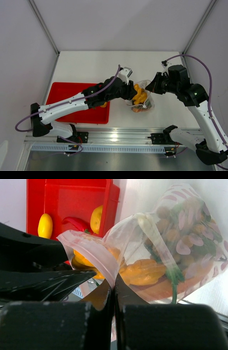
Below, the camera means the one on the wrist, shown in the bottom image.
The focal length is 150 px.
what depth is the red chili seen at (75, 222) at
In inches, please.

20.4

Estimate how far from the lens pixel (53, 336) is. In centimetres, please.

3.0

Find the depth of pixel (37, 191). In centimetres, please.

58.1

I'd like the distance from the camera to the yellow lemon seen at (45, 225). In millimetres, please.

575

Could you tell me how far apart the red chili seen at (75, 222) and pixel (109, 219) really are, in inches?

5.8

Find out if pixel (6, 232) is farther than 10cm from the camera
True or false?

True.

